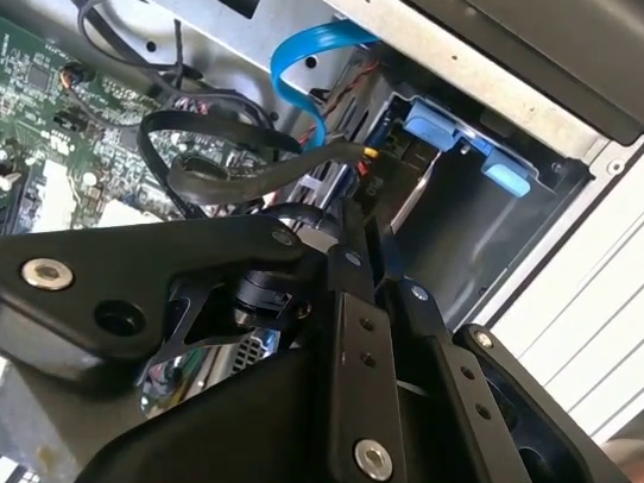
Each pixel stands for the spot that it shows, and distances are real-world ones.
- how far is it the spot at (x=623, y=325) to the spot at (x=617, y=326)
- 5 millimetres
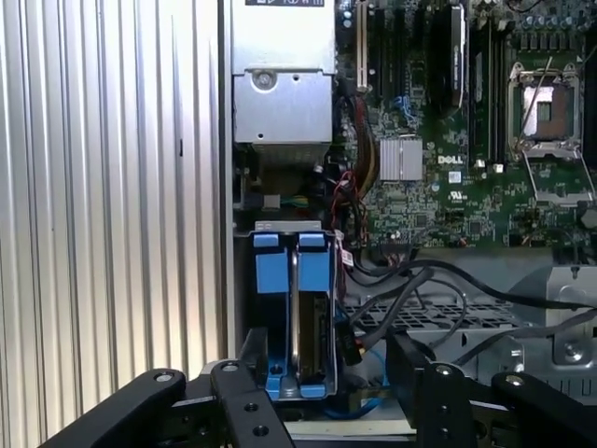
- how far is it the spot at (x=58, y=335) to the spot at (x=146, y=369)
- 102 millimetres
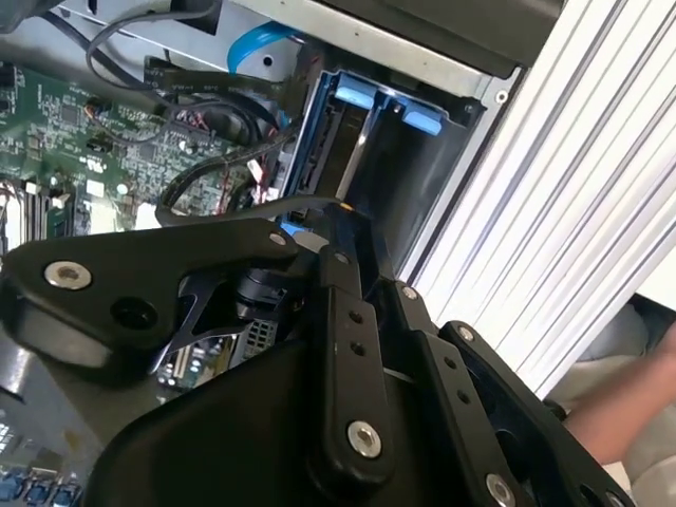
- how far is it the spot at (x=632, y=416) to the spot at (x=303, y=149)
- 609 millimetres
